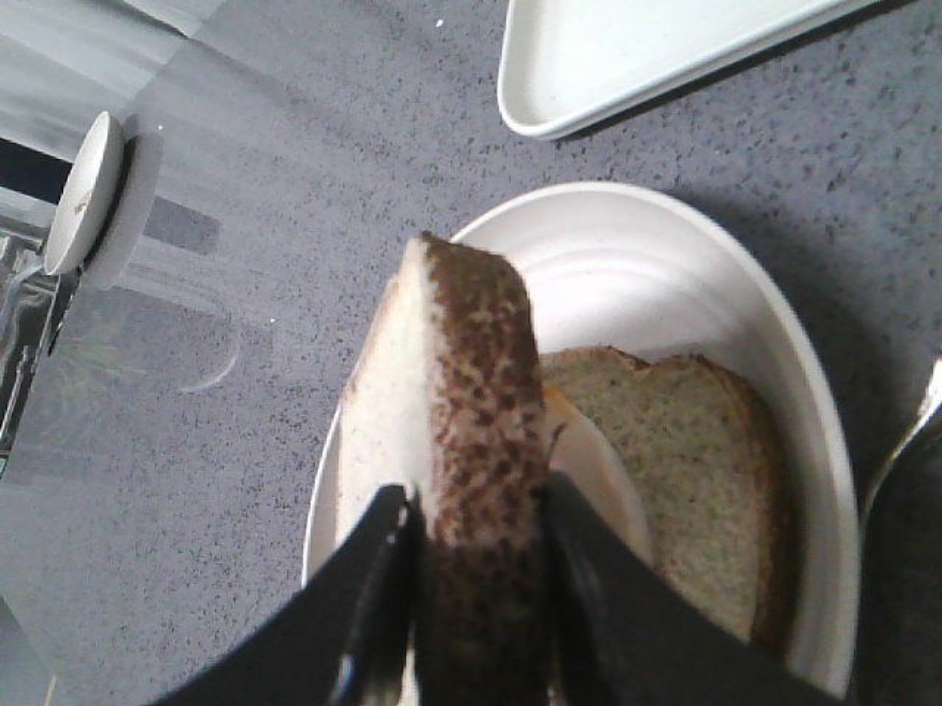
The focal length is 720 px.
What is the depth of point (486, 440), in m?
0.089
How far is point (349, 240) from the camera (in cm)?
35.0
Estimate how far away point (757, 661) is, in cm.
6.6
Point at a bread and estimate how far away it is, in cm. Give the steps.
Pixel: (688, 427)
Edge pixels: (632, 356), (789, 624)
Apparent size = sqrt((789 - 632)^2 + (624 - 356)^2) = 311 px
Physical size ≈ 6.6 cm
Distance from the camera = focal length * physical size / apparent size = 720 * 6.6 / 311 = 15.3 cm
